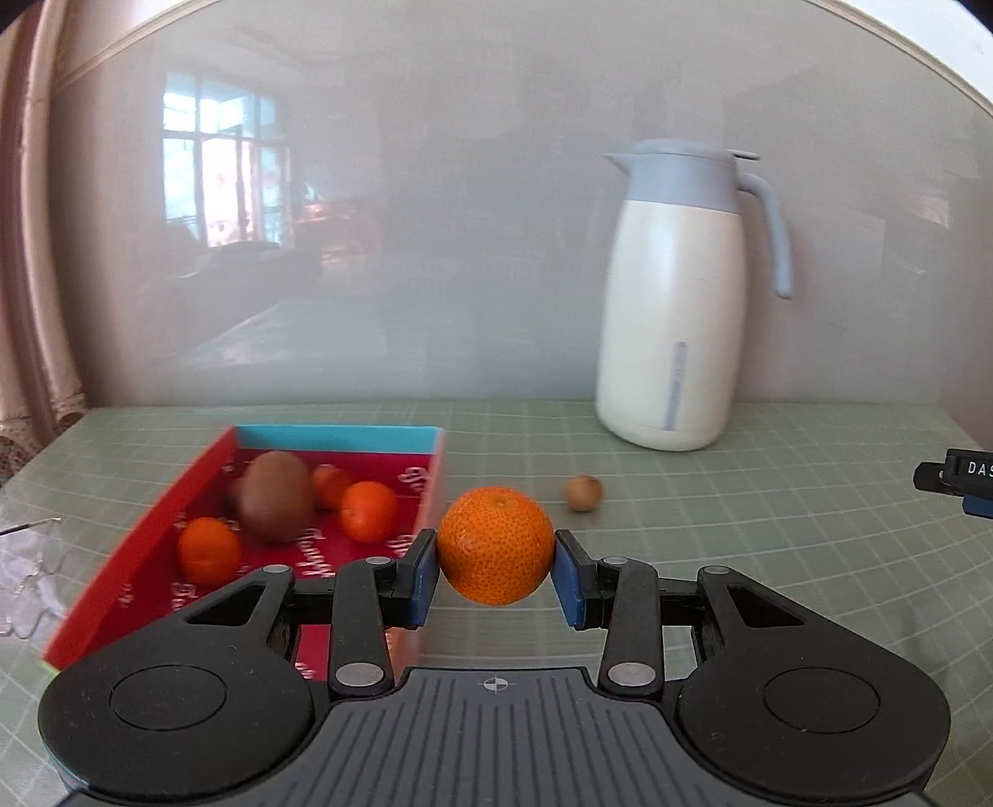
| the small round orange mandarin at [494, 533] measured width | 3.3 cm |
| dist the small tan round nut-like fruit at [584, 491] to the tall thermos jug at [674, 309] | 15.9 cm |
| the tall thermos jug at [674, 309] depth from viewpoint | 33.4 cm |
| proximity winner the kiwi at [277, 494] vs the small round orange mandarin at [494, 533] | the small round orange mandarin |
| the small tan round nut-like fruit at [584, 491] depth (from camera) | 30.8 cm |
